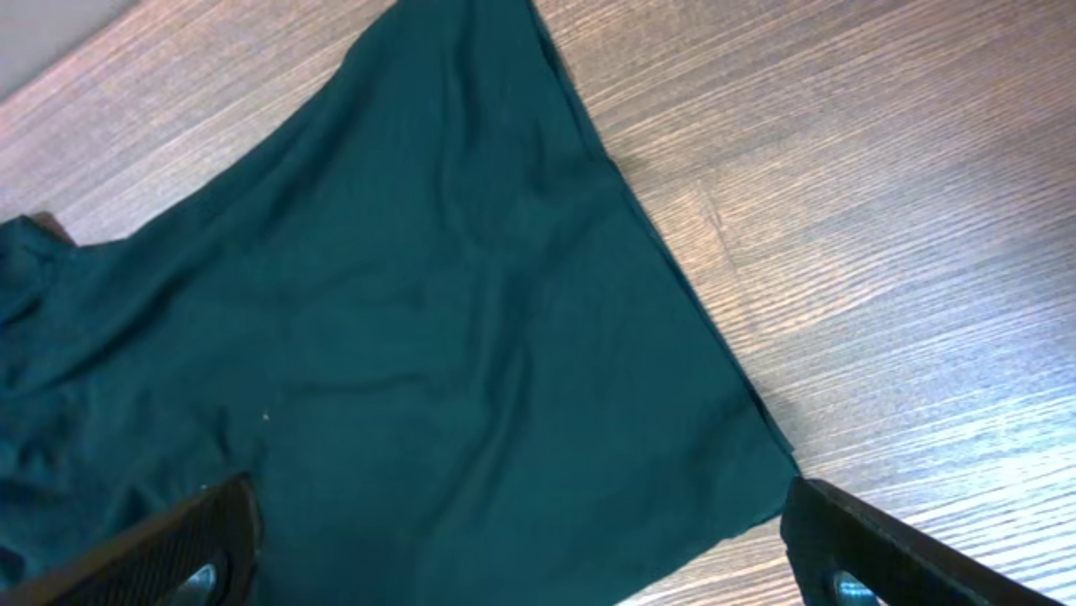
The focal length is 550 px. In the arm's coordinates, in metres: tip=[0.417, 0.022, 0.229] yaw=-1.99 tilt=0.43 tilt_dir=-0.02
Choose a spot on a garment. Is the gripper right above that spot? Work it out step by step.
Garment: pixel (397, 329)
Spot straight below the gripper: (603, 346)
Offset right in the image ≈ -0.132 m
Offset up in the image ≈ 0.007 m
Image right, in the arm's axes = (cos(yaw), sin(yaw)) = (cos(-1.99), sin(-1.99)) = (-0.407, -0.913)
Image up, in the arm's axes = (-sin(yaw), cos(yaw)) = (0.913, -0.407)
Move = offset right × image right + offset up × image up = -0.132 × (-0.407, -0.913) + 0.007 × (0.913, -0.407) = (0.060, 0.118) m
New position = tip + move = (0.417, 0.022) + (0.060, 0.118) = (0.477, 0.140) m
Length of the move = √(0.060² + 0.118²) = 0.132 m
Lined up (within 0.02 m)? 0.132 ≥ 0.02, so no
